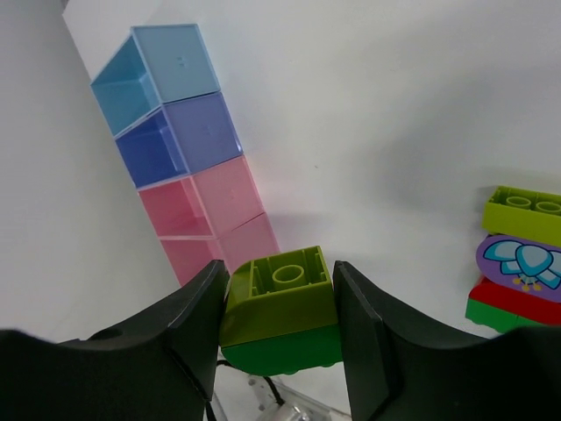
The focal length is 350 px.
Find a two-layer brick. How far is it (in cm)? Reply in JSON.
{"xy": [280, 307], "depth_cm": 12.6}
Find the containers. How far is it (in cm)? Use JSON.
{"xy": [180, 132], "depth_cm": 35.0}
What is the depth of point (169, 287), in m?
0.803
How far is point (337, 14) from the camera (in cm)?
26.1
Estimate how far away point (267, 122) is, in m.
0.357
